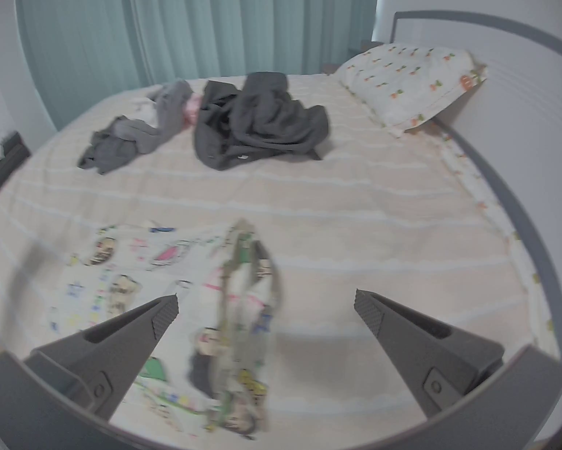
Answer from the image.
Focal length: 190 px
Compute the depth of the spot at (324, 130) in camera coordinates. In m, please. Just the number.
0.321

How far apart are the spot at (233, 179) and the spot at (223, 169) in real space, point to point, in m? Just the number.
0.036

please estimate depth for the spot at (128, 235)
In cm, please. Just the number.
21.9

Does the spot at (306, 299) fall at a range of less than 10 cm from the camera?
no

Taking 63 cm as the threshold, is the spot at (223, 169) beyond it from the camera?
no

